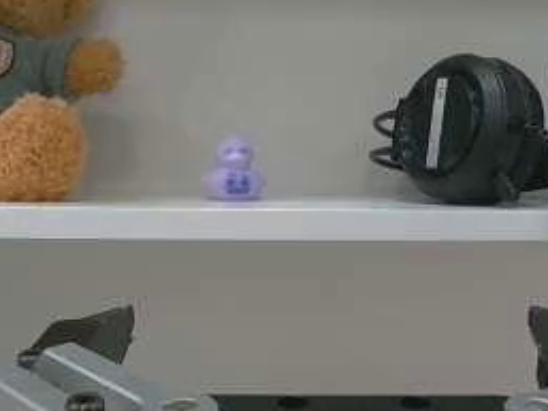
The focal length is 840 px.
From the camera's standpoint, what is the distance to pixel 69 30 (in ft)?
2.295

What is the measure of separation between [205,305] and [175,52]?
220 millimetres

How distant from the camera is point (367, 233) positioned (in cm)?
49.3

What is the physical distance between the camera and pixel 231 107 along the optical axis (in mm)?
721

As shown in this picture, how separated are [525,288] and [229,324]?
0.857ft

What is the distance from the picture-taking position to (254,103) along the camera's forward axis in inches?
28.42

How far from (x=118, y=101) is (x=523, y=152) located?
356 millimetres

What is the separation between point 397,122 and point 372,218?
11.9cm

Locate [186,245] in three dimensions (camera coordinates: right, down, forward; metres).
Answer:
(-0.074, 0.034, 0.725)

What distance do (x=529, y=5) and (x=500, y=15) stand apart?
0.029m

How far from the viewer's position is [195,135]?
28.37 inches

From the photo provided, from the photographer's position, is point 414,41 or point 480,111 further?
point 414,41

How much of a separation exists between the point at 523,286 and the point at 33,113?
448mm

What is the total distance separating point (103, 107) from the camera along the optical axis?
715 millimetres

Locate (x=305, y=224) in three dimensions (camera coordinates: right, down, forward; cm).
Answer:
(1.9, 1.1, 49.2)

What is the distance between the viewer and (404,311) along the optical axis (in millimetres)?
737

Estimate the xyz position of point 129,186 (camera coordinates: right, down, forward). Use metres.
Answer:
(-0.123, -0.017, 0.720)

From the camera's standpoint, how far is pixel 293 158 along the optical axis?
0.726m

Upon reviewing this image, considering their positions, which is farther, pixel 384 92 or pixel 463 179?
pixel 384 92

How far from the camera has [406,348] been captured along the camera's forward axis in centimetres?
73.9
